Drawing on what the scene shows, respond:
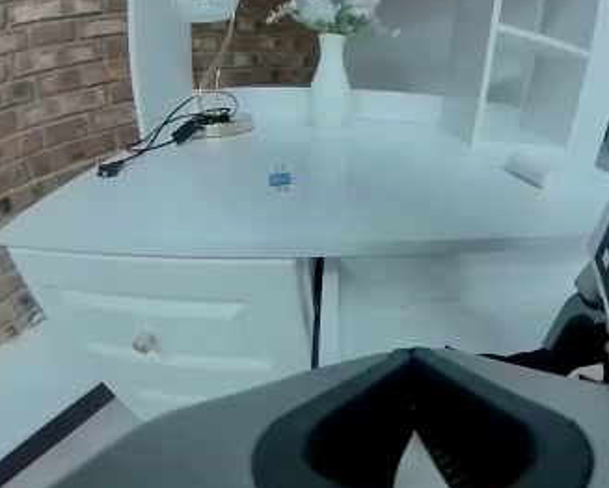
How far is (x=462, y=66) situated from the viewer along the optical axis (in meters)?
0.483

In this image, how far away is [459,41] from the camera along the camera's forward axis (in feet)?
1.590

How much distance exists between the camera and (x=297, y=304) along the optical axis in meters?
0.281

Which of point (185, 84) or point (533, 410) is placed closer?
point (533, 410)

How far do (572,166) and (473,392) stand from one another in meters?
0.597

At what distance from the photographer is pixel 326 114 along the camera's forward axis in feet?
1.900

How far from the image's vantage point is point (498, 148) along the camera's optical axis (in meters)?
0.468

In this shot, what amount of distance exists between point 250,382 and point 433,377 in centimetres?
33.3

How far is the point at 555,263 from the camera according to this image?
26.4 centimetres

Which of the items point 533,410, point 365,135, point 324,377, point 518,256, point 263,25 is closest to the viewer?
point 533,410

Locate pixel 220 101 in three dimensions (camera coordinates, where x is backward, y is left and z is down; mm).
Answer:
(-669, 223, -339)

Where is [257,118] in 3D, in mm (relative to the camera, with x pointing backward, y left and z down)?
(-706, 132, -316)

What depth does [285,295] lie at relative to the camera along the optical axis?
27.4cm

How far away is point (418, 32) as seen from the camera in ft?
2.545

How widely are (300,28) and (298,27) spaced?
0.011 metres

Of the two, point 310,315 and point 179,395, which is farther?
point 179,395

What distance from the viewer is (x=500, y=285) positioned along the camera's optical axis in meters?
0.303

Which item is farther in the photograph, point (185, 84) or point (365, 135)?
point (185, 84)

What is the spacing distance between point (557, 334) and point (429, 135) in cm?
51.2

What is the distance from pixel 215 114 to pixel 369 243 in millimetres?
506

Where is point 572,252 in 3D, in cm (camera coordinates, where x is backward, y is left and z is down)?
(-24.6, -32.6, 2.2)

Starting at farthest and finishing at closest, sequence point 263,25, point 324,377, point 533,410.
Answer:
point 263,25
point 324,377
point 533,410

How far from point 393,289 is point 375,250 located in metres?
0.104
